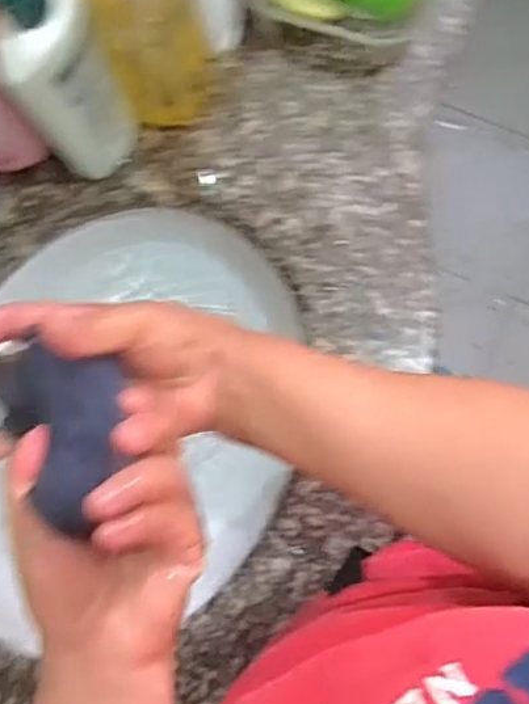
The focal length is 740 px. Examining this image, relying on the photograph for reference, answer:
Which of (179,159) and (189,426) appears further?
(179,159)

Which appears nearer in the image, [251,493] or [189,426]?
[189,426]

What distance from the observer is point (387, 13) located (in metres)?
0.54

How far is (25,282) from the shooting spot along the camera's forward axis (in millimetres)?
660

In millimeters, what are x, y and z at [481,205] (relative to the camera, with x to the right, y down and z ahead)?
(418, -285, 1429)

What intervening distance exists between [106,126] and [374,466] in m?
0.32

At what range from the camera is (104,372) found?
0.37 m

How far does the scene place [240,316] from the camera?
702 millimetres

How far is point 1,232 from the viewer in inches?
23.03

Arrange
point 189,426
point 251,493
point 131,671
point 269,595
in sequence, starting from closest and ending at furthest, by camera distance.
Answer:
point 131,671 < point 189,426 < point 269,595 < point 251,493

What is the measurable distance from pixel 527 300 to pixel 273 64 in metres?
0.96

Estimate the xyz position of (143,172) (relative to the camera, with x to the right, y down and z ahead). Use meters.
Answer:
(-0.097, -0.145, 0.586)

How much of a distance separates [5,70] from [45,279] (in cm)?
27.0

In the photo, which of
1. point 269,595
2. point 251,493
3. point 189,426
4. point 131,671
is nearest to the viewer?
point 131,671

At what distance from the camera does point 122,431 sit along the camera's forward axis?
0.34 metres

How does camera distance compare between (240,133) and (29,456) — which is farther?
(240,133)

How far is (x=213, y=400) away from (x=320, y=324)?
0.18 m

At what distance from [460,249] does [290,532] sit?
104.5 cm

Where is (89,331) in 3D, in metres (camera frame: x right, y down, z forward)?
(-0.085, -0.011, 0.359)

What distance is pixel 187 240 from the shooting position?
2.284ft

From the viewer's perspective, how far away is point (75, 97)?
0.45 m

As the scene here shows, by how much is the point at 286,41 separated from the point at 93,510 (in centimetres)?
42.6

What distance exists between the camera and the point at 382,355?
55.2 centimetres
